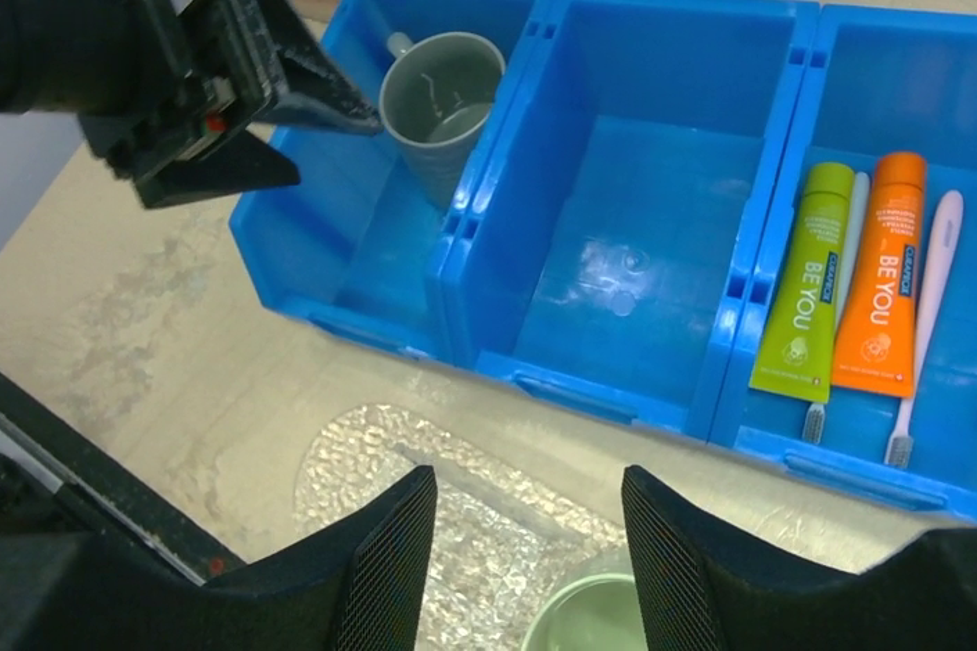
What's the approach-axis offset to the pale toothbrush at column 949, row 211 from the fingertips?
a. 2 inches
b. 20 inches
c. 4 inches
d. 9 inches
d. 9 inches
